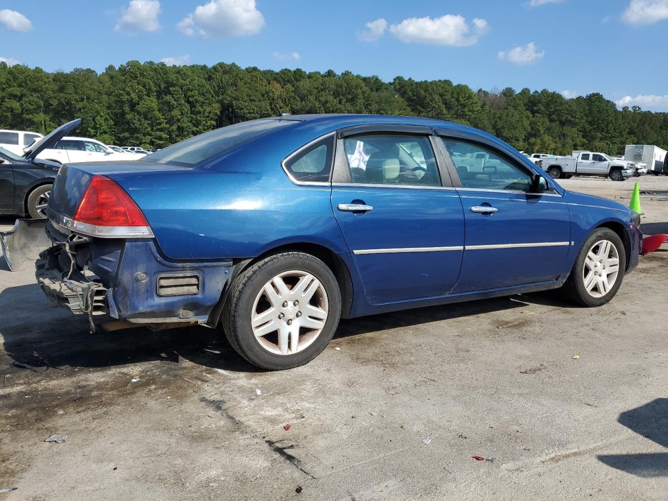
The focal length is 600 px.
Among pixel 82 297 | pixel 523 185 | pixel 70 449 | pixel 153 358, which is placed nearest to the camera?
pixel 70 449

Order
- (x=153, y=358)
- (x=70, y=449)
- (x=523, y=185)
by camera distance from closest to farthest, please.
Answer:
(x=70, y=449) < (x=153, y=358) < (x=523, y=185)

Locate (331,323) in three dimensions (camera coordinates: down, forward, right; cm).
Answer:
(47, 389, -2)

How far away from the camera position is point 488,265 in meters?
4.53

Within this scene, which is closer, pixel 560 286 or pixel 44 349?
pixel 44 349

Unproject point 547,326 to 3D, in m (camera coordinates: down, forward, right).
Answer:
(0.62, 4.87, 1.73)

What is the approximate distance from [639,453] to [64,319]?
3997mm

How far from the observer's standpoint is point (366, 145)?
4.13 meters

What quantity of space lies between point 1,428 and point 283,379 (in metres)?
1.50

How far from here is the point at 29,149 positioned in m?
7.58

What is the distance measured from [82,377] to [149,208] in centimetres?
115

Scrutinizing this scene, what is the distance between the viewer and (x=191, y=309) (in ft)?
11.2

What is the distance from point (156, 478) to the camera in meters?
2.54

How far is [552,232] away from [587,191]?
2158 centimetres

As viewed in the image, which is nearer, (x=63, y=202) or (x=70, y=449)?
(x=70, y=449)

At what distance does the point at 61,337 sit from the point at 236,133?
6.21 feet

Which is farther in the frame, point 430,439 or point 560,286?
point 560,286

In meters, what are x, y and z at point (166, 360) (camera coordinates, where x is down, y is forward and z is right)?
(0.71, 3.90, -1.08)

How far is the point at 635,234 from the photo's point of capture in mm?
5675

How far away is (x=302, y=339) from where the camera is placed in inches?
151

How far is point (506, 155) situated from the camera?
4.79 m

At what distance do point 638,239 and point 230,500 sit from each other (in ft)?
15.8

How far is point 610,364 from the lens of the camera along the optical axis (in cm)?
402
